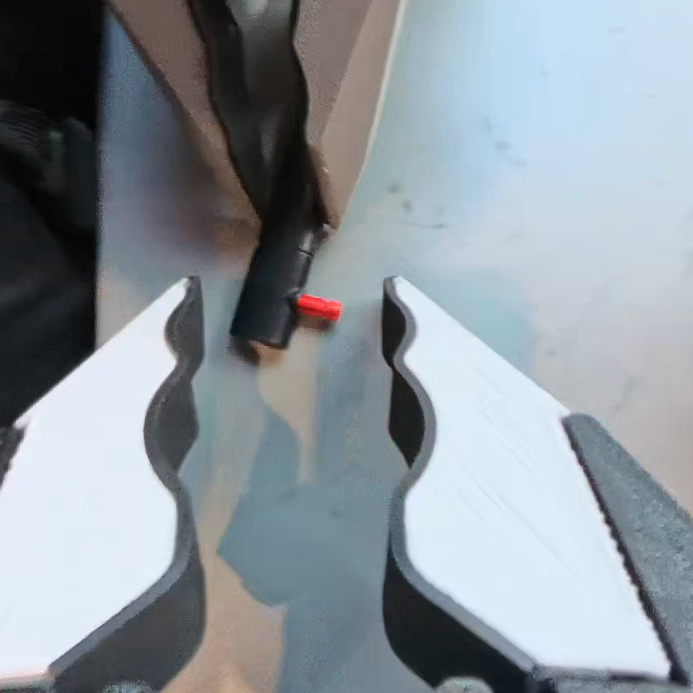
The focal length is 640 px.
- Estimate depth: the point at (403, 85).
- It's roughly 170 millimetres from the lens.
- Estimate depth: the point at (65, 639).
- It's roughly 62 millimetres from the lens.
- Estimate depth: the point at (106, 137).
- It's roughly 180 millimetres from the lens.
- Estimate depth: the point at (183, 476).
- It's roughly 156 millimetres from the lens.
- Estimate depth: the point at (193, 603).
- It's roughly 74 millimetres from the lens.
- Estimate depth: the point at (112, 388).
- It's roughly 97 millimetres from the lens.
